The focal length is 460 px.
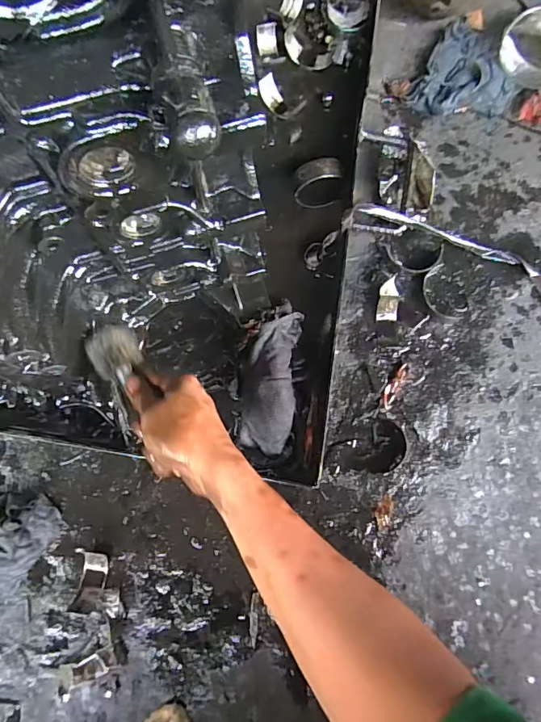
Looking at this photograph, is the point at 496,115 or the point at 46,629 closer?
the point at 46,629

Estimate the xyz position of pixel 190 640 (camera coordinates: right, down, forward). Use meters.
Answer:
(-0.082, 0.286, 0.472)

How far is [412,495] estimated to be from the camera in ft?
1.673

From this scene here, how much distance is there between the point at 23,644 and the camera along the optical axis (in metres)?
0.471

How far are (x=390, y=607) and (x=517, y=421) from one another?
325mm

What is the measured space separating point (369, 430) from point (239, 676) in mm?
286

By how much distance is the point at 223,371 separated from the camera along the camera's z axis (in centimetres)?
53.0

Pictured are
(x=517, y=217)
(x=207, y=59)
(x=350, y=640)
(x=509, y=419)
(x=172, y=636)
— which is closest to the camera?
(x=207, y=59)

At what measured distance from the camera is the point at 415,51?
655mm

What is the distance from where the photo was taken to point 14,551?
1.578 feet

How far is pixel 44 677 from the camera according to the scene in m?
0.465

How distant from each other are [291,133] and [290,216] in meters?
0.126

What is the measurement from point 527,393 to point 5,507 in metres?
0.587

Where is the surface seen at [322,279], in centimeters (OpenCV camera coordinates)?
(6.4, -10.0, 56.3)

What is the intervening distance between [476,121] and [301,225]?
287mm

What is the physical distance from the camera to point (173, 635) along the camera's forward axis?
473 millimetres

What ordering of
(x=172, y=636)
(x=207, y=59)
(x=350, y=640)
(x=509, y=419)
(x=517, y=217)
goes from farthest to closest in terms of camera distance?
(x=517, y=217), (x=509, y=419), (x=172, y=636), (x=350, y=640), (x=207, y=59)

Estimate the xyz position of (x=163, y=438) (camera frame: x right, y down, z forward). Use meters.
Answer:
(-0.083, 0.061, 0.359)

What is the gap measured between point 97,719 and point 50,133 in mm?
525

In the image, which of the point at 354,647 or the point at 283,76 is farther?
the point at 283,76

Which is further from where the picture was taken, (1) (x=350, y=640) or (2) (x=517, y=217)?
(2) (x=517, y=217)

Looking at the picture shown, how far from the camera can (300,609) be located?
0.300 meters

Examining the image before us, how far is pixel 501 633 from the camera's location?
485 mm
